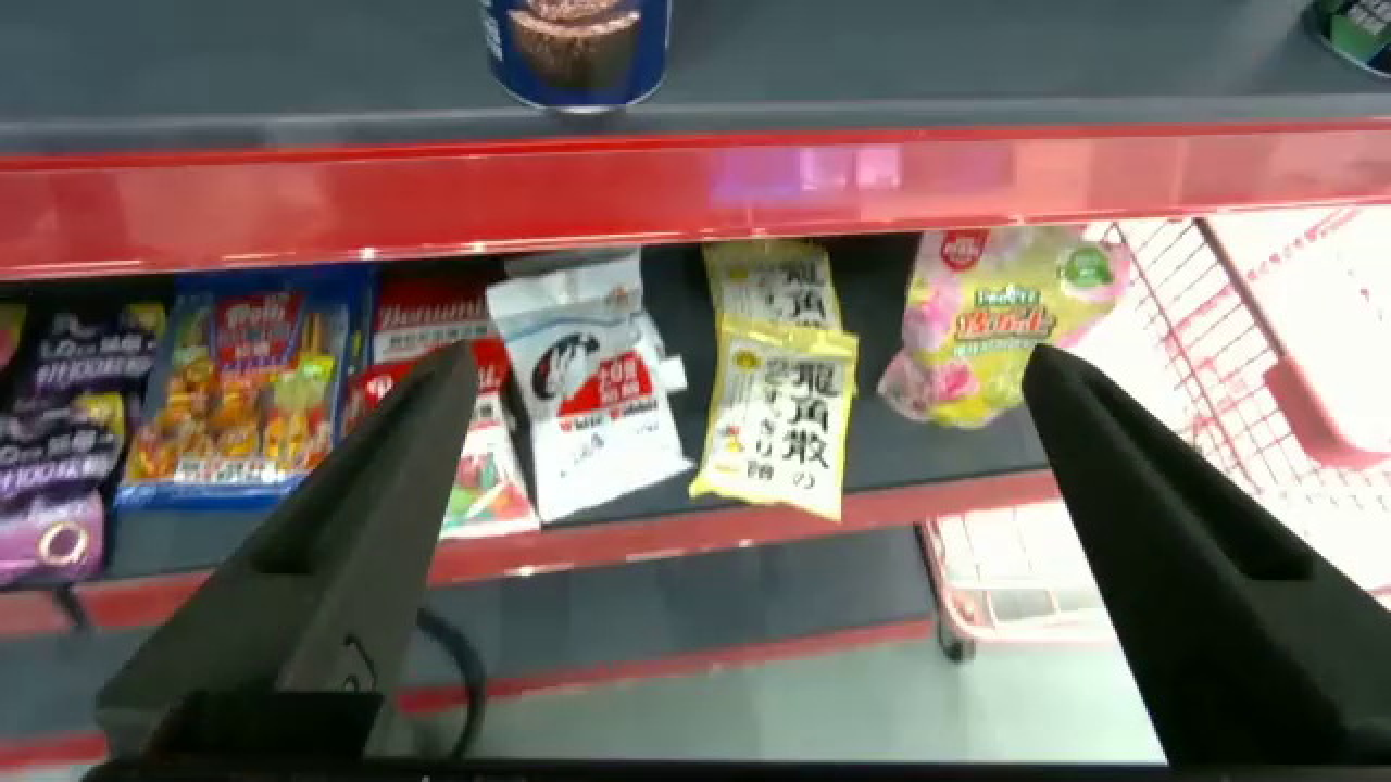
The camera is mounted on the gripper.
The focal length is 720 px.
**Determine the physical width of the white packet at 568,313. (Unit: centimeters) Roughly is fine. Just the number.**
12

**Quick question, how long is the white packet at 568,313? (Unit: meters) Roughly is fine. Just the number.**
0.21

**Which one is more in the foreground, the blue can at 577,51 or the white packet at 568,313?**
blue can

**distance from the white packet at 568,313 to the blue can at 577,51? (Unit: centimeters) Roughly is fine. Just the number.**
43

